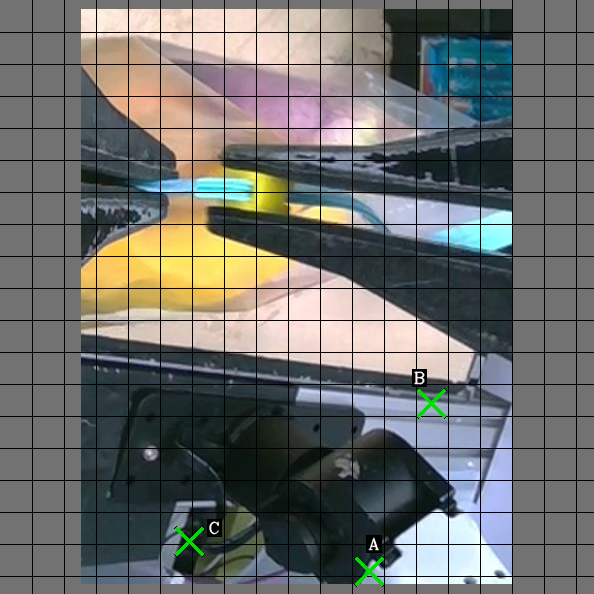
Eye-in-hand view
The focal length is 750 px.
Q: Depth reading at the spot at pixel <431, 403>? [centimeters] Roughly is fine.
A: 64
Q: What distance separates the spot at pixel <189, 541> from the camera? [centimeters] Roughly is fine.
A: 51
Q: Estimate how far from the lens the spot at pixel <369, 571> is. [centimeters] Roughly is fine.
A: 39
